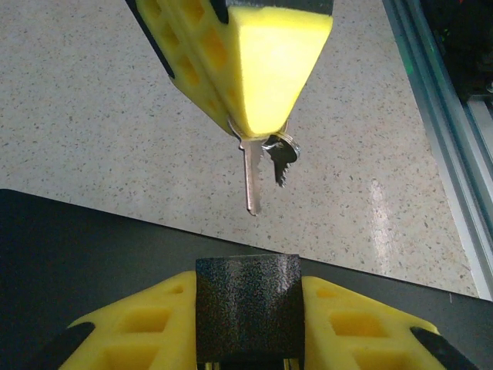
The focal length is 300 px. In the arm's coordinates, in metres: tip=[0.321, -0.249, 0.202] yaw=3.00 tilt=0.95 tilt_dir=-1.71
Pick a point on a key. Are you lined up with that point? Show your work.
Key: pixel (250, 181)
Going straight down, the gripper lands at: (250, 294)
Gap right in the image ≈ 0.000 m
Gap up in the image ≈ 0.029 m
Image right, in the arm's axes = (cos(yaw), sin(yaw)) = (cos(3.00), sin(3.00)) = (-0.990, 0.141)
Image up, in the arm's axes = (-sin(yaw), cos(yaw)) = (-0.141, -0.990)
Move = gap right × image right + gap up × image up = 0.000 × (-0.990, 0.141) + 0.029 × (-0.141, -0.990) = (-0.004, -0.029) m
Goal = tip + move = (0.321, -0.249) + (-0.004, -0.029) = (0.317, -0.278) m
Length of the move = √((-0.004)² + (-0.029)²) = 0.029 m
Lined up (within 0.02 m)? 0.029 ≥ 0.02, so no
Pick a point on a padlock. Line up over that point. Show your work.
Padlock: pixel (246, 304)
Going straight down, the gripper lands at: (250, 294)
Gap right in the image ≈ -0.001 m
Gap up in the image ≈ -0.004 m
Image right, in the arm's axes = (cos(yaw), sin(yaw)) = (cos(3.00), sin(3.00)) = (-0.990, 0.141)
Image up, in the arm's axes = (-sin(yaw), cos(yaw)) = (-0.141, -0.990)
Move = gap right × image right + gap up × image up = -0.001 × (-0.990, 0.141) + (-0.004) × (-0.141, -0.990) = (0.002, 0.004) m
Goal = tip + move = (0.321, -0.249) + (0.002, 0.004) = (0.323, -0.245) m
Length of the move = √(0.002² + 0.004²) = 0.004 m
Already lined up (within 0.02 m)? 0.004 < 0.02, so yes
